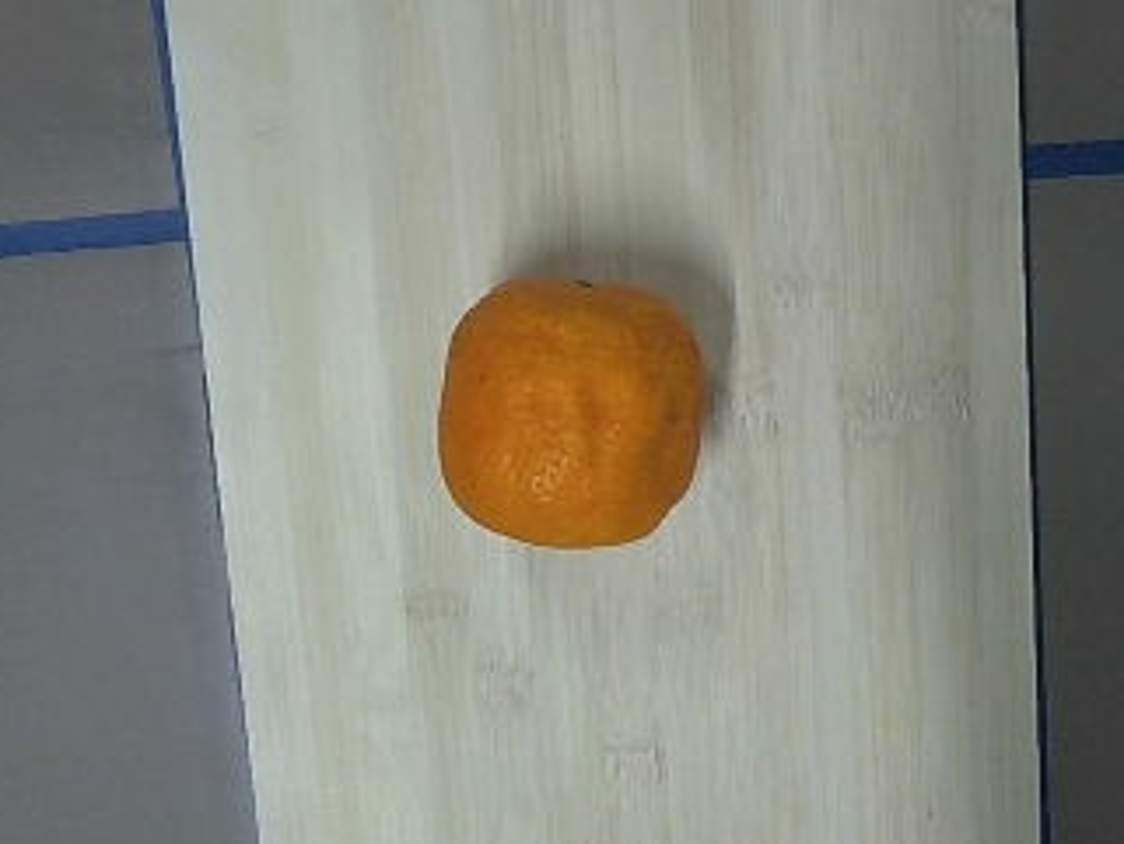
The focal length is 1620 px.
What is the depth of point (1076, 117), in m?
0.466
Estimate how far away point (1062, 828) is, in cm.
50.4
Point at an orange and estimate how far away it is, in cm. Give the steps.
Pixel: (576, 414)
Edges: (559, 546), (590, 282)
Span in the image = √((590 - 559)² + (546 - 282)²) = 266 px
Actual span ≈ 7.1 cm
Distance = focal length × actual span / span in the image = 1620 × 7.1 / 266 = 43.2 cm
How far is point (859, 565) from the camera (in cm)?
48.5
